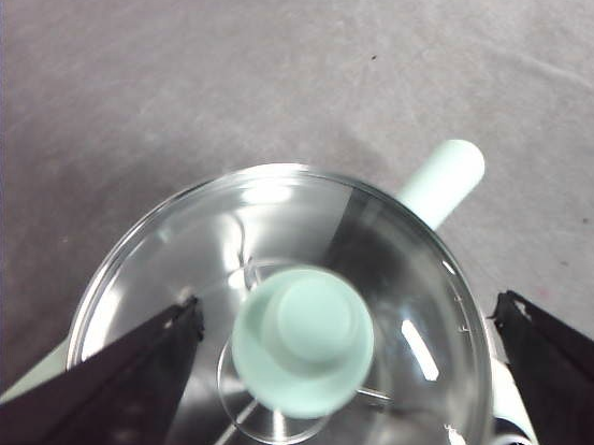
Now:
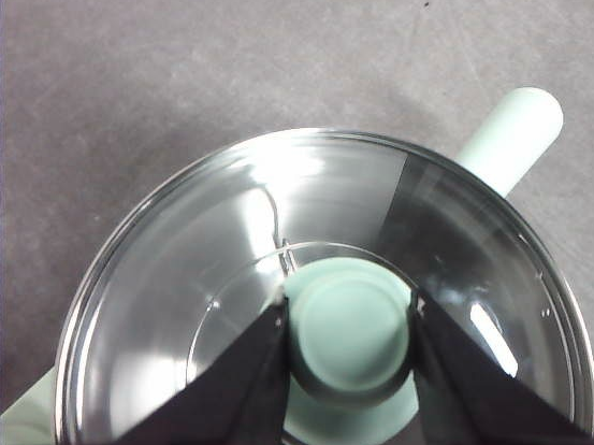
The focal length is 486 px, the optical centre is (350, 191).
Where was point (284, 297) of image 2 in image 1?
moved
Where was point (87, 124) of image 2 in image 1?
[59, 151]
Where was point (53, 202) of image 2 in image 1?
[23, 223]
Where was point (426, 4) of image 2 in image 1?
[374, 58]
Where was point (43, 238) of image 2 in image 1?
[13, 256]
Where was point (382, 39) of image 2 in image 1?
[335, 86]
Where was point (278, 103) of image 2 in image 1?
[240, 139]
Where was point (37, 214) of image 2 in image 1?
[7, 234]
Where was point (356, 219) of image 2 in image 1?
[310, 238]
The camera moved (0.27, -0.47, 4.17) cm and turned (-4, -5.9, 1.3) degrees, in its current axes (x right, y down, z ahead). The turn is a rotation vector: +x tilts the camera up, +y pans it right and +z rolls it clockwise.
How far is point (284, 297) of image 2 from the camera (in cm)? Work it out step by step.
Same point in image 1: it moved, so can't triangulate
Estimated depth ~ 11.6 cm
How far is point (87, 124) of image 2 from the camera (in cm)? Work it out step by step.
Same point in image 1: (59, 151)
Lens distortion: small
With the camera's turn undone = (59, 151) rotated by (4, 5.9, -1.3) degrees = (120, 125)
Disparity in x = 120 - 87 = 33 px
Pixels from centre = 120 - 350 = -230 px
Depth = (focal length * move right - pixels from centre * move ahead) / disparity = (486 * 0.27 - (-230) * 4.17) / 33 = (131.22 - (-959.1)) / 33 = 1090.32 / 33 = 33.0 cm
